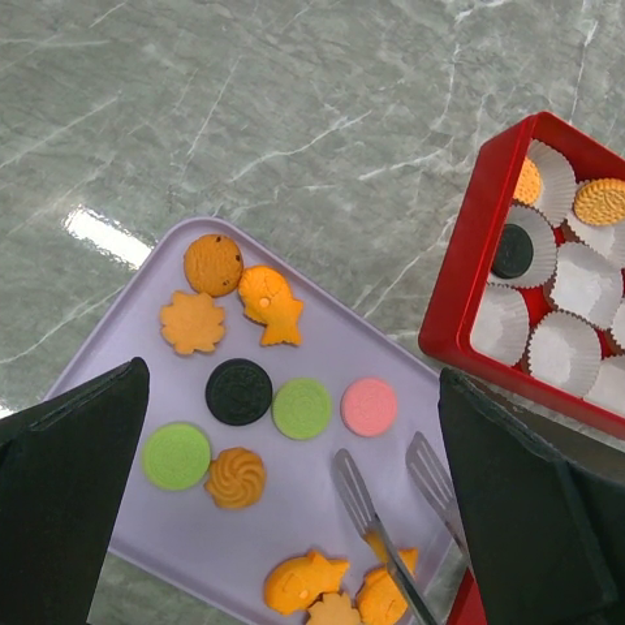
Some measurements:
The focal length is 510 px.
**Question:** What distance lies between the black cookie at (240, 389) and the tips of the gripper? I need it in inches. Reply in plain English.
**Answer:** roughly 8.1 inches

**Question:** Tell me the along-axis distance from the gripper's tips to the orange cookie at (214, 266). I need it in inches. Reply in plain English.
**Answer:** Roughly 6.6 inches ahead of the tips.

**Question:** Compute the depth of the pink disc at (370, 400) in camera coordinates. I need it in inches. Reply in plain English.
**Answer:** Roughly 15.1 inches.

**Question:** left/right distance from the fingertips to the orange swirl at (233, 485)
I need it in inches. Reply in plain English.
**Answer:** It comes to 1.9 inches left.

**Question:** What lateral offset separates the orange cookie at (214, 266) from the gripper's fingertips? I need it in inches. Reply in plain English.
**Answer:** Something like 2.5 inches left.

**Question:** I need to center on the pink disc at (370, 400). Shift left or right? Reply in plain English.
**Answer:** Going by the photo, right.

